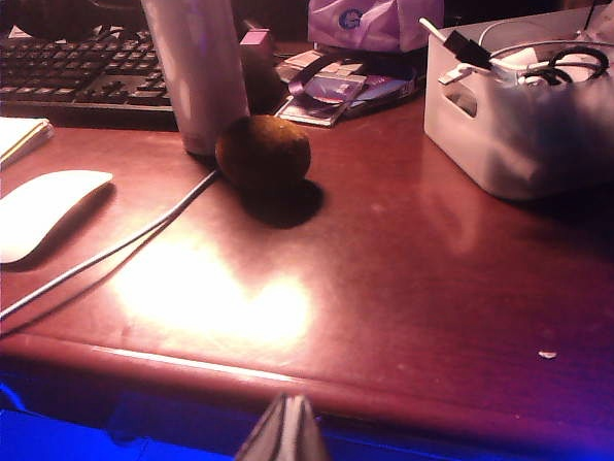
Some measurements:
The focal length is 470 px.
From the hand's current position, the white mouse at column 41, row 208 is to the left.
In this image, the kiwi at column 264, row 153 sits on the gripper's left.
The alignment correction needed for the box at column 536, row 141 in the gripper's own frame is 13.6 centimeters to the right and 2.7 centimeters down.
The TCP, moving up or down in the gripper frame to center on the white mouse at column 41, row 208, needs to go 7.9 centimeters down.
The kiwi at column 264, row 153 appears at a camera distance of 33.2 centimeters.
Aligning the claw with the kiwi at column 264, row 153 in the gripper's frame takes 4.6 centimeters to the left and 4.3 centimeters down.
